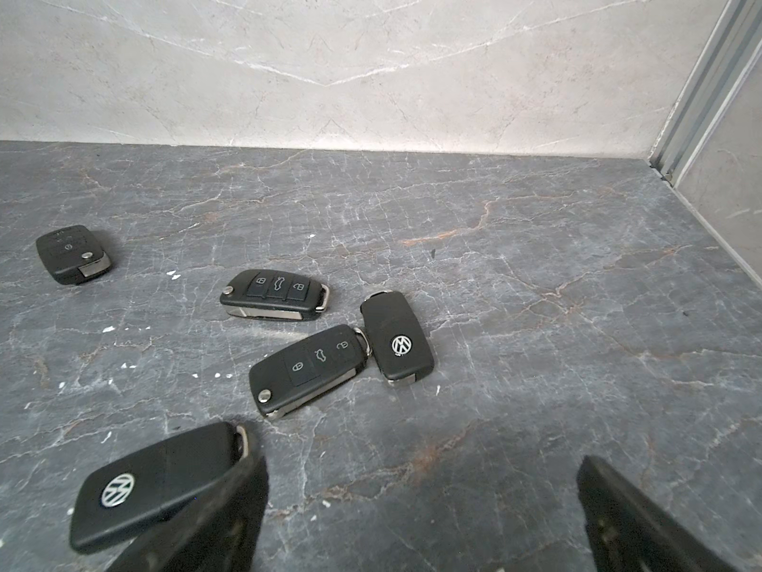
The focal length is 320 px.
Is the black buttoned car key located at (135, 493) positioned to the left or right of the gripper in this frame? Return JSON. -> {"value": "left"}
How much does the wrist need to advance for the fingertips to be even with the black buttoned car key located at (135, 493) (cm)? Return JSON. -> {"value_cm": 2.7}
